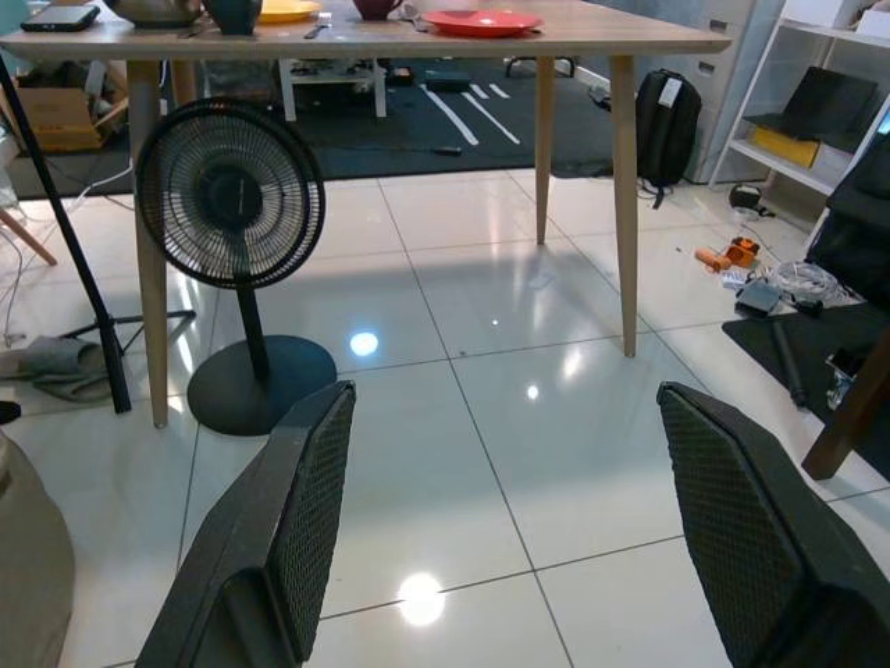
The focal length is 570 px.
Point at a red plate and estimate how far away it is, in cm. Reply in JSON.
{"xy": [498, 24], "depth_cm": 88.6}
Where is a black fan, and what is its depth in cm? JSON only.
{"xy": [230, 188], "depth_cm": 92.4}
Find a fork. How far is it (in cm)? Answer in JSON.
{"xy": [313, 34], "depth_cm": 83.5}
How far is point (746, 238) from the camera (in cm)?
171.6
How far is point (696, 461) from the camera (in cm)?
9.1
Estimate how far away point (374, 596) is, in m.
0.84
